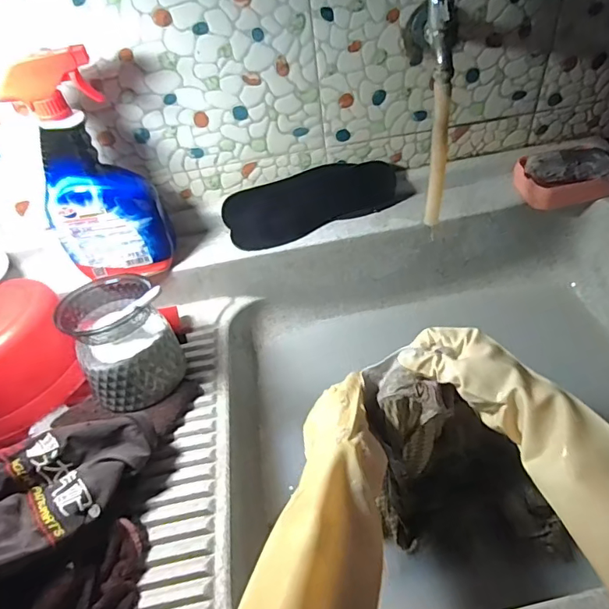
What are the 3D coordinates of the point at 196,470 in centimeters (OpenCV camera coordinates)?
(-11.0, 17.0, 51.0)

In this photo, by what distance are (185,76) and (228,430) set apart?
1.324 ft

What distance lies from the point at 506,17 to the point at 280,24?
0.266 m

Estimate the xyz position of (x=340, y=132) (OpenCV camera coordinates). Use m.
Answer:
(0.049, -0.229, 0.622)

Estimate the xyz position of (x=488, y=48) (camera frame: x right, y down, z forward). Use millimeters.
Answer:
(226, -315, 557)

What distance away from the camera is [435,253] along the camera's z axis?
2.228ft

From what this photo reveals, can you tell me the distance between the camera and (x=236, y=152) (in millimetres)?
625

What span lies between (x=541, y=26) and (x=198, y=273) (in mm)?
529

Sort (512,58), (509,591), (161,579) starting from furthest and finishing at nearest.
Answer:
(512,58) > (509,591) > (161,579)

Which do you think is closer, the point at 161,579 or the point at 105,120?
the point at 161,579

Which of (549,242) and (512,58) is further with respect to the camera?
(549,242)

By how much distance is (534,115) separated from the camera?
0.632 metres

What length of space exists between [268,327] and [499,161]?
41.6cm

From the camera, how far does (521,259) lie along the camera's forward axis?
707 millimetres

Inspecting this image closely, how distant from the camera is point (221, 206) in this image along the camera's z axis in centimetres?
67.3

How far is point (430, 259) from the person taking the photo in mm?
687

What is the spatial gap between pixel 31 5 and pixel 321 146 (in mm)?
338

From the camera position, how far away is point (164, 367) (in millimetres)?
551

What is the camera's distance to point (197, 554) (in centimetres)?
45.1

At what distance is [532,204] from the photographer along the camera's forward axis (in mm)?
626

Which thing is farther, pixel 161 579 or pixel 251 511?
pixel 251 511

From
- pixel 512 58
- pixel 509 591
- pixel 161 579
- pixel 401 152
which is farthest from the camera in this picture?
pixel 401 152

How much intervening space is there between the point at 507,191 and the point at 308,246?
0.296 meters
